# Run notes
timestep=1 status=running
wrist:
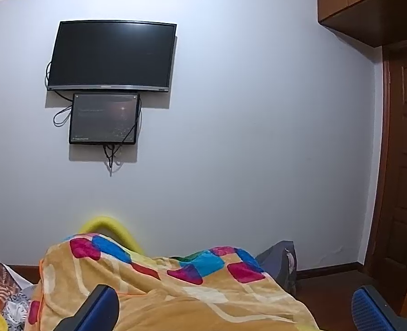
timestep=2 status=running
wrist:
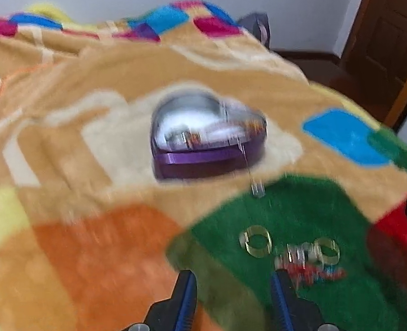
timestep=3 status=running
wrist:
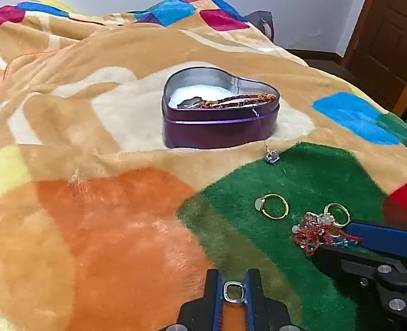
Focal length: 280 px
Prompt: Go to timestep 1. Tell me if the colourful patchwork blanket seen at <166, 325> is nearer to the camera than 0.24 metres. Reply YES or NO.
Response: NO

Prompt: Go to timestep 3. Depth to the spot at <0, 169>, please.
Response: 0.14 metres

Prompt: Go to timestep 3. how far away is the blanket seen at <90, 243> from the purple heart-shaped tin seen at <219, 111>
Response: 0.13 metres

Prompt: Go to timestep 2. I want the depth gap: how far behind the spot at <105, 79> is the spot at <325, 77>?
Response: 1.48 metres

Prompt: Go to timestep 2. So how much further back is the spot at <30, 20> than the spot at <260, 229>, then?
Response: 0.32 metres

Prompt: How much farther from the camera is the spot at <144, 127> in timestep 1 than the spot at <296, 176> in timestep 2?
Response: 1.40 metres

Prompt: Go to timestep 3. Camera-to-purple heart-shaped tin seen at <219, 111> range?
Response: 0.20 metres

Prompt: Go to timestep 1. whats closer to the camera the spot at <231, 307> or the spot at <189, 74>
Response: The spot at <231, 307>

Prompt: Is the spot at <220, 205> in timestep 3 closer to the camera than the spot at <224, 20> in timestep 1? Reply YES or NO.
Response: YES

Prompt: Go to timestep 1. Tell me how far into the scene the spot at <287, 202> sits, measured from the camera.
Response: 1.87 metres

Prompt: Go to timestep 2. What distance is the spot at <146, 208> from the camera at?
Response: 0.19 metres

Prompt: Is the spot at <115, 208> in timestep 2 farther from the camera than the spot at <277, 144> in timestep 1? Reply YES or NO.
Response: NO

